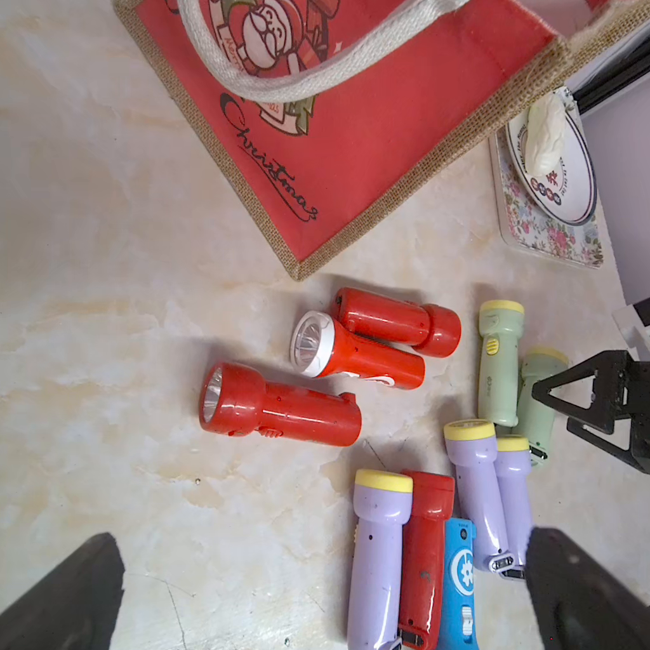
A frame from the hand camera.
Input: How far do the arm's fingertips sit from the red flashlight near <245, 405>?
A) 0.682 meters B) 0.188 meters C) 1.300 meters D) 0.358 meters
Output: B)
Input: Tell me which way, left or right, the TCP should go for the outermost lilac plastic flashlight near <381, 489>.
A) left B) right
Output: B)
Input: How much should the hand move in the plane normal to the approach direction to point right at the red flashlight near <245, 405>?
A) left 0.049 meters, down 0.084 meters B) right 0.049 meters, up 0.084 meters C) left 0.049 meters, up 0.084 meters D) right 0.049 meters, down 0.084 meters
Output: A)
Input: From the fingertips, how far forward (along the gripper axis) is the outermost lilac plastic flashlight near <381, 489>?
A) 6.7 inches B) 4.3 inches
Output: A)
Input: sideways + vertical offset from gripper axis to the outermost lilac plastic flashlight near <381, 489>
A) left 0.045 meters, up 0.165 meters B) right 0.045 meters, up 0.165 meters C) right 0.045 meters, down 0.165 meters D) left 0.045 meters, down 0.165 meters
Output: C)
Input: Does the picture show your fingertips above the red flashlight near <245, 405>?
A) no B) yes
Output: A)
